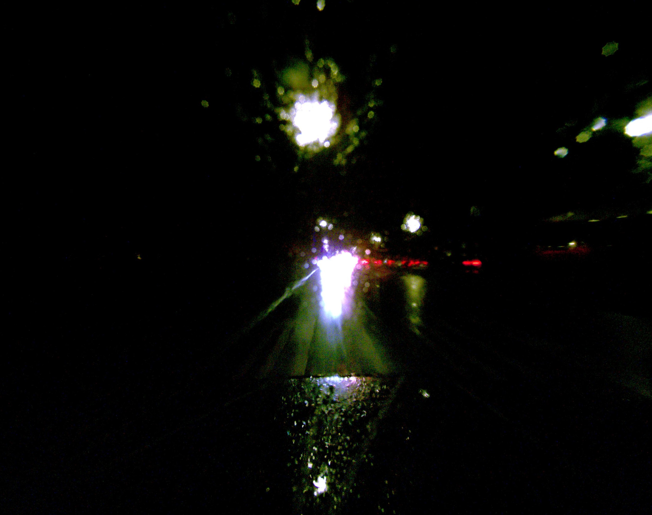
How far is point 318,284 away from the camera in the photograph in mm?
14967

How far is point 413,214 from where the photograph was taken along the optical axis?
3144 inches

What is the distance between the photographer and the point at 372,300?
9.00 metres

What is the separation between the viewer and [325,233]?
49.2m

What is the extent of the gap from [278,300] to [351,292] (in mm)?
3962

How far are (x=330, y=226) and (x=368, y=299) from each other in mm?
21670

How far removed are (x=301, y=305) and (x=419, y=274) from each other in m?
13.3

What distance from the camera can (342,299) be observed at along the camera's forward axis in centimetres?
951

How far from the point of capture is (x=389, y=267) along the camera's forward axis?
31542mm

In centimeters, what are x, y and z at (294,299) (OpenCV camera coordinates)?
(-137, 165, 953)

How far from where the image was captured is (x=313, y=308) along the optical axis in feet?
25.1

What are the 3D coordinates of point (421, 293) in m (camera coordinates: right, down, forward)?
(4.27, 1.53, 10.37)

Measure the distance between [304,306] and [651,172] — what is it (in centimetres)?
3462

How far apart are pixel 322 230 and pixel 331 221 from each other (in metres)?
20.5

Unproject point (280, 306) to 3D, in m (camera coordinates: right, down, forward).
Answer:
(-1.72, 1.71, 8.37)

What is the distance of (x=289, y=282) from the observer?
1488 centimetres

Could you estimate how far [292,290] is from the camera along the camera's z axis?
11.7 m

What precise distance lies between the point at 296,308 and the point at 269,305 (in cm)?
93
